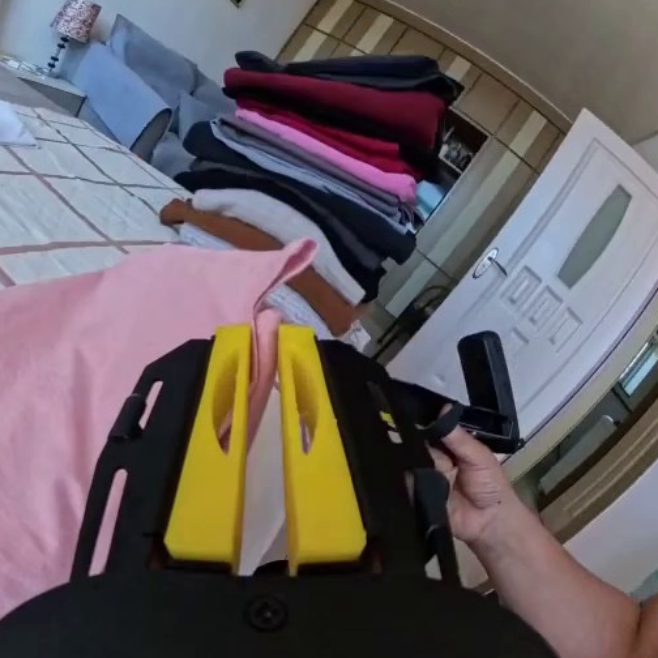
Pixel (x=340, y=297): less than 40 in from camera?
Answer: Yes.
Estimate the camera's range to pixel (x=494, y=73). Answer in inches.
Answer: 110.4 in.
Where along the depth axis is pixel (x=172, y=88), counting from the camera, in inches?
Answer: 78.8 in.
What's the z-distance of pixel (x=199, y=495) from the camera, in inches?
Answer: 2.6 in.
camera to pixel (x=346, y=22) distance pls
Answer in inches.
Answer: 113.6 in.
Work out how far pixel (x=172, y=88) is from pixel (x=363, y=136). Answer in inches.
Answer: 90.7 in.
